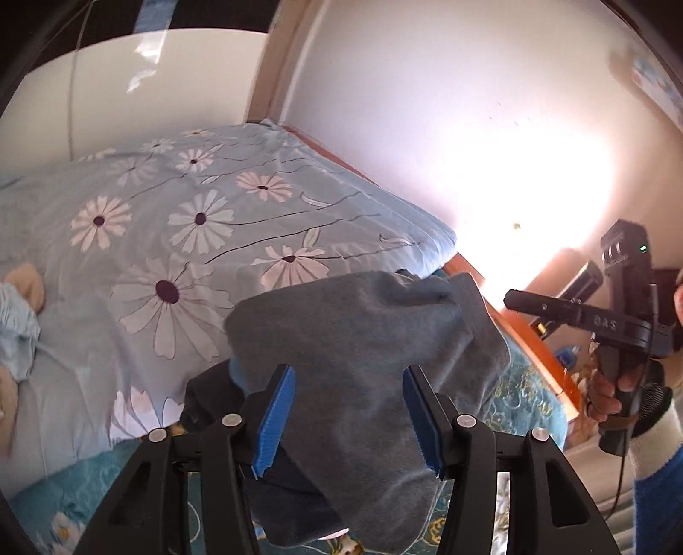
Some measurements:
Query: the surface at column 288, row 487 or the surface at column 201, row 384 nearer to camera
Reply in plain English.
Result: Between the surface at column 201, row 384 and the surface at column 288, row 487, the nearer to the camera turns out to be the surface at column 288, row 487.
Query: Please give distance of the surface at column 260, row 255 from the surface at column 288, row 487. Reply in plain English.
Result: As the crow flies, the surface at column 260, row 255 to the surface at column 288, row 487 is 36 cm.
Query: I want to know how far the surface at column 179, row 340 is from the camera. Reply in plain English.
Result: The camera is separated from the surface at column 179, row 340 by 30 cm.
